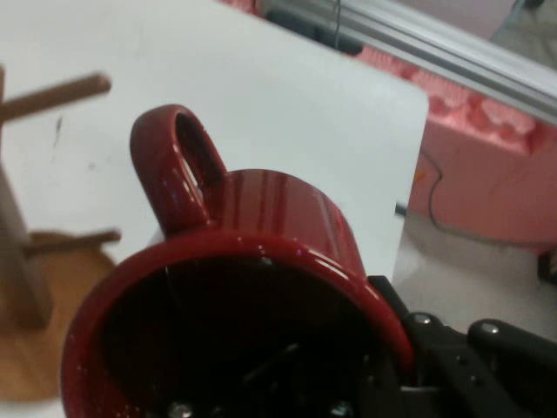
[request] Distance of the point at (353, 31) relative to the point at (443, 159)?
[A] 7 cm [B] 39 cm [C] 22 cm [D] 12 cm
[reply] [B]
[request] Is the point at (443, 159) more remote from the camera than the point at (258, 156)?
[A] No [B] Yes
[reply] [B]
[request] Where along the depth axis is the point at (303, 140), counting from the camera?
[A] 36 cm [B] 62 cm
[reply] [B]
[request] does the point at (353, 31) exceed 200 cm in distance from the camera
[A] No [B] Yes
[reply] [A]
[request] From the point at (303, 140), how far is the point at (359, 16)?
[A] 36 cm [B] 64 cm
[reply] [A]
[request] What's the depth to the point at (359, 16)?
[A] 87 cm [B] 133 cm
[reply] [A]
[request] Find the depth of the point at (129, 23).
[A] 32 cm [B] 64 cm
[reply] [B]
